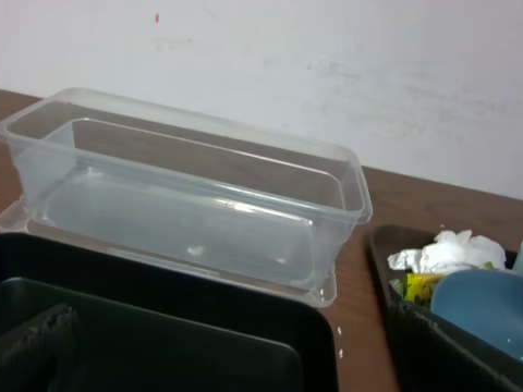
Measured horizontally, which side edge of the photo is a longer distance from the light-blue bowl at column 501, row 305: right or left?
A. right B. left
B
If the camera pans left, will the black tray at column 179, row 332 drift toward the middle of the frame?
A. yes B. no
A
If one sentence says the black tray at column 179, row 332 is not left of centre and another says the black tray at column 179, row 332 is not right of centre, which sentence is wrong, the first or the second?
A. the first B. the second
A
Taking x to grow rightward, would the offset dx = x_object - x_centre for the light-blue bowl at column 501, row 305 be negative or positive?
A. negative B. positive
B
